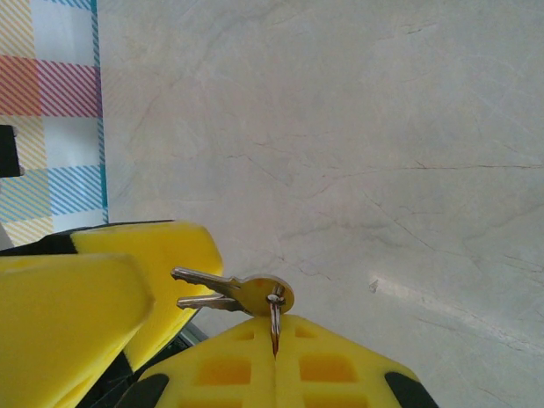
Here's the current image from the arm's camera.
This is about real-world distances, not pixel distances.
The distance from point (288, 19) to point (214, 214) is 204 mm.
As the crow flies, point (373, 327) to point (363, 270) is 43 mm.
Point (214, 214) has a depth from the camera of 376 mm.
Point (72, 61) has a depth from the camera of 576 mm.
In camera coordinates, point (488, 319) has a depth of 197 mm.
